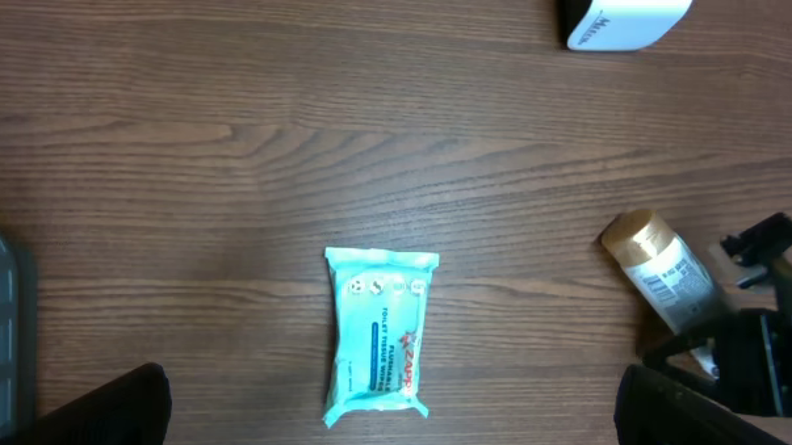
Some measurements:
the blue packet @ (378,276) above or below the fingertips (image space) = Above.
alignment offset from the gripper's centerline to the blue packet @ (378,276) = Left: 0.2 inches, then down: 3.7 inches.
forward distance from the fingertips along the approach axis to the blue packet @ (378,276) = 8.0 inches.
